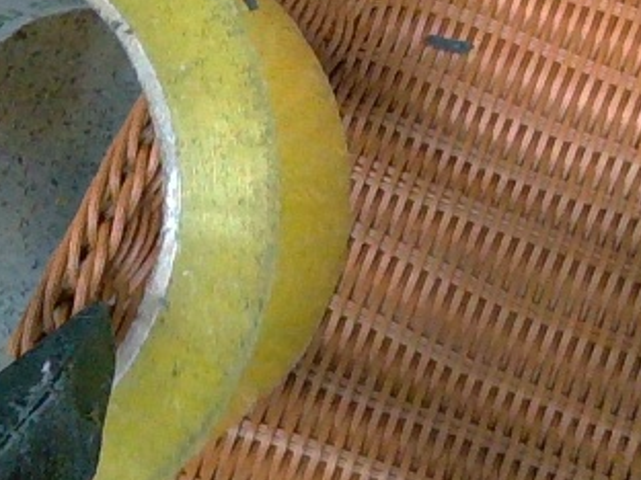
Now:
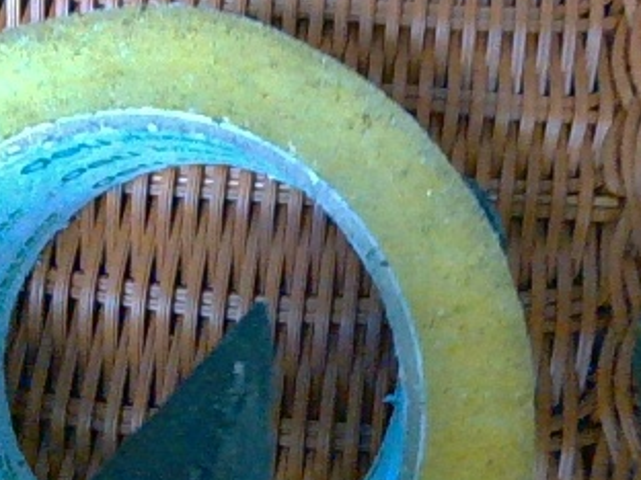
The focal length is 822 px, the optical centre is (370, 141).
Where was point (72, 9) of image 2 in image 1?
[491, 116]
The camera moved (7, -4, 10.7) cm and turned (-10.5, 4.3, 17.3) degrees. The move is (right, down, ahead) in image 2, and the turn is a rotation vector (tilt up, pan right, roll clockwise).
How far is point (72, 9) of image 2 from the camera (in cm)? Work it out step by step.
Match in image 1: (491, 116)
Lens distortion: small
Corrected for the turn = (491, 116) rotated by (10.5, -4.3, -17.3) degrees = (396, -61)
Parallax in x = 396 - 72 = 324 px
Pixels from centre = 396 - 370 = 26 px
Depth = (focal length * move right - pixels from centre * move ahead) / parallax = (822 * 7 - 26 * 10.7) / 324 = (5754 - 278.2) / 324 = 5475.8 / 324 = 16.9 cm
